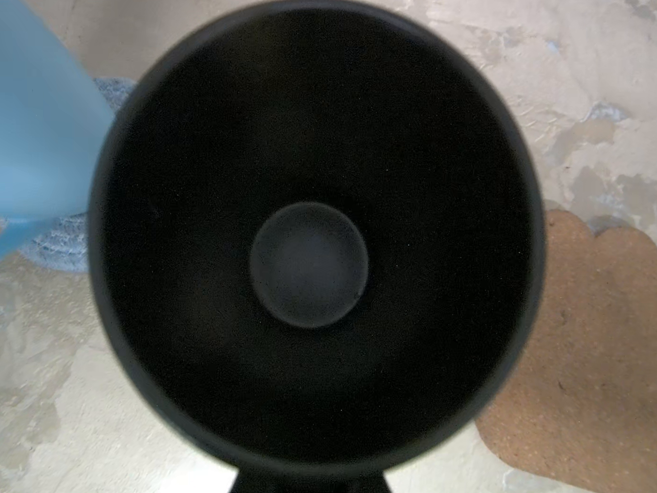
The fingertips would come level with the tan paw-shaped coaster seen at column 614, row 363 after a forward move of 1.9 in.
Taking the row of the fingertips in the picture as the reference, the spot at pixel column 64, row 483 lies below it.
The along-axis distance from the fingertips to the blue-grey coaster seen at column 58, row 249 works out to 3.5 in.
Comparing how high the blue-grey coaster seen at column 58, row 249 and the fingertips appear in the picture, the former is higher.
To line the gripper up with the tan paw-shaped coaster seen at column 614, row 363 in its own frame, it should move 5.9 in right and 1.3 in down.
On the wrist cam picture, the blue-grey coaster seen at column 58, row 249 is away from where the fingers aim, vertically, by 0.2 in up.
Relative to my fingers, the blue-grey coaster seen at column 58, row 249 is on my left.
